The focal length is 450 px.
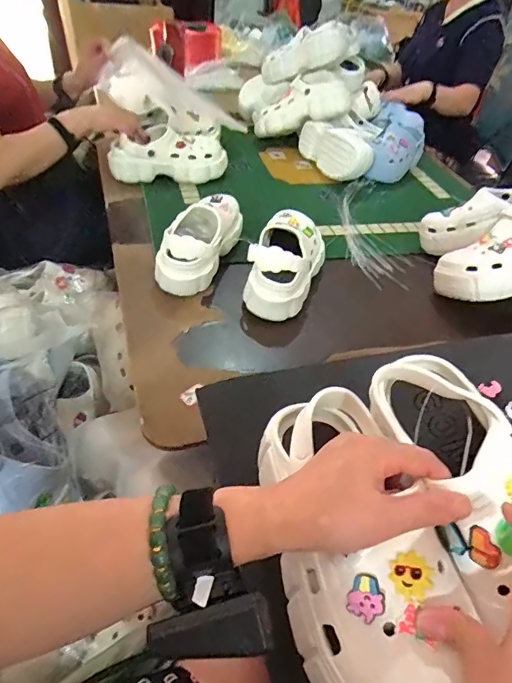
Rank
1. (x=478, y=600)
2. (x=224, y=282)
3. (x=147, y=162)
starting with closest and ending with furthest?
(x=478, y=600) < (x=224, y=282) < (x=147, y=162)

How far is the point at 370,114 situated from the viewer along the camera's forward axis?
1.32 m

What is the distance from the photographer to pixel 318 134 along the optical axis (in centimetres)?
117.2

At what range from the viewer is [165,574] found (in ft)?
0.85

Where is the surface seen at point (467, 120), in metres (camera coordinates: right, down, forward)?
(0.762, -0.796, 1.603)

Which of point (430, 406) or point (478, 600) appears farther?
point (430, 406)

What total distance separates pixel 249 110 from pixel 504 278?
3.089ft

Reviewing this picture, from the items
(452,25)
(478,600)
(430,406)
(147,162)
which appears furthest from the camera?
(452,25)

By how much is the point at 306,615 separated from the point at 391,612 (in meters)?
0.06

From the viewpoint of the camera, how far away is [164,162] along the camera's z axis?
39.12 inches

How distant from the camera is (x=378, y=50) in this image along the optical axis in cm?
207.0

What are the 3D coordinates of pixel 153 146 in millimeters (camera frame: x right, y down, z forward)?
(-224, -427, 974)

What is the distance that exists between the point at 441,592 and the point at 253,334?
488mm

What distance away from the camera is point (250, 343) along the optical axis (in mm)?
713

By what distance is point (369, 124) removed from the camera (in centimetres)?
128.1

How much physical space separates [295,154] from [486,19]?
87.7cm

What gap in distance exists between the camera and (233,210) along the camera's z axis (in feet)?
2.76

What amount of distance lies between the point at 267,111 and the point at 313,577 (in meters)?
1.19

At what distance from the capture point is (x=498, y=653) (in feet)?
0.73

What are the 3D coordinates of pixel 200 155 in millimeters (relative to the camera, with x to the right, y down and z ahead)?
(-130, -434, 1039)

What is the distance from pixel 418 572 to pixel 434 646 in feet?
0.13

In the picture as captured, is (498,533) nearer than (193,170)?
Yes

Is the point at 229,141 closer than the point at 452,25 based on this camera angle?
Yes
